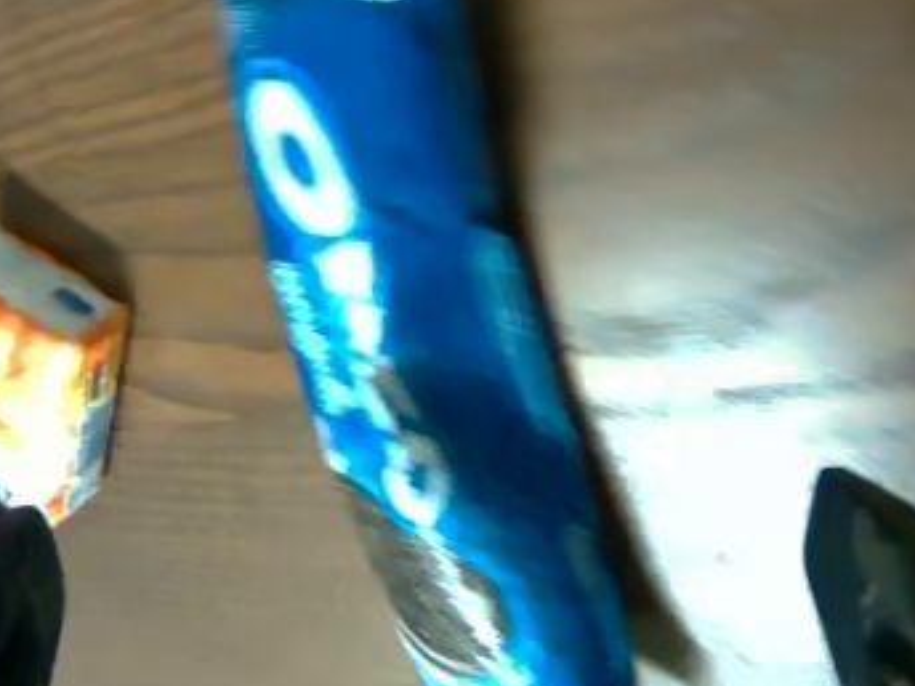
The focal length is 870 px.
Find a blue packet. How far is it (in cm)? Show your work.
Location: (424, 352)
Edge pixels: (288, 331), (526, 271)
Span in pixels = √((526 − 288)² + (331 − 271)²) = 245 px
Physical span ≈ 4.7 cm
Depth = focal length × physical span ÷ span in pixels = 870 × 4.7 ÷ 245 = 16.7 cm
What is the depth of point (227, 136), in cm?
19.7
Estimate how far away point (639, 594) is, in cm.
18.6
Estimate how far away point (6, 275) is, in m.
0.233
